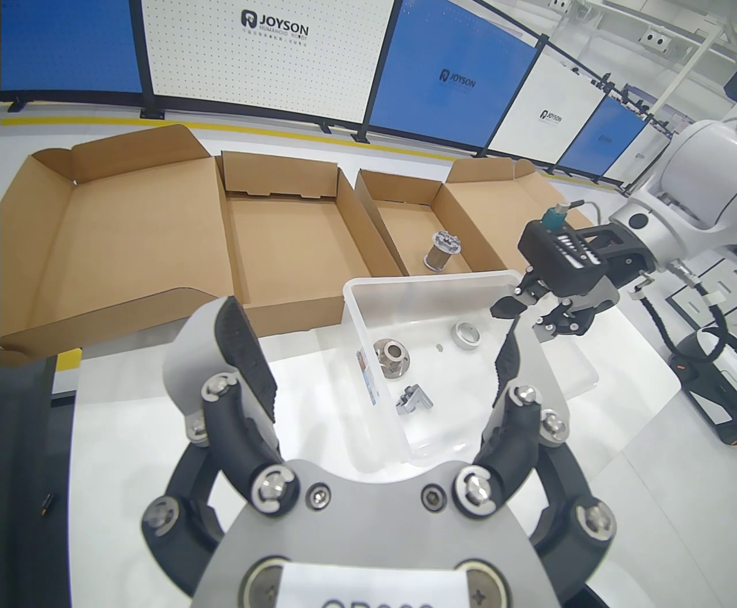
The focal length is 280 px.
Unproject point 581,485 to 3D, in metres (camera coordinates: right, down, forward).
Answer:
(0.059, 0.048, 0.069)

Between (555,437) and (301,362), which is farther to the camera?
(301,362)

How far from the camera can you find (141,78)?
1.433 m

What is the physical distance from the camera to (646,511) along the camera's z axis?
2.677ft

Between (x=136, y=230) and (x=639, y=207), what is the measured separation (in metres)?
0.566

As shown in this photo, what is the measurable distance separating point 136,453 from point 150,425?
0.026 meters

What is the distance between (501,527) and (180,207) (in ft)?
1.531

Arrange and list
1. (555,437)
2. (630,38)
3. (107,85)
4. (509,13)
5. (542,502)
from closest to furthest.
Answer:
(555,437), (542,502), (107,85), (509,13), (630,38)

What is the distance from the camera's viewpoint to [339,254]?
0.481 m

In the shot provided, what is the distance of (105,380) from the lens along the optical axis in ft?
0.914

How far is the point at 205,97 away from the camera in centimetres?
155.5

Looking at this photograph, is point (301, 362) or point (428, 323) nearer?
point (301, 362)

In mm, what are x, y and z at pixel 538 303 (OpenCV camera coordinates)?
(205, -3, 314)

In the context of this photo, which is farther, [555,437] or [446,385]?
[446,385]

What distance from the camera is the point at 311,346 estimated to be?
36.5 cm

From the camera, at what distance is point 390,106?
6.066ft

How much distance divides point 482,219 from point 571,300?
34.0 cm

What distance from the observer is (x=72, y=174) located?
0.392 m

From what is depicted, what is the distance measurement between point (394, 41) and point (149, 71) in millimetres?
1427

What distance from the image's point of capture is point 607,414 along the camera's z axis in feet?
1.371

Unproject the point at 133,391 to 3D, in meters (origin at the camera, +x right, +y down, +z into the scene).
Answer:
(-0.242, 0.090, 0.281)

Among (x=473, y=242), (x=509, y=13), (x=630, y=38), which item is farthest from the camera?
(x=630, y=38)

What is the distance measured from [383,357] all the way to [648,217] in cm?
30.4
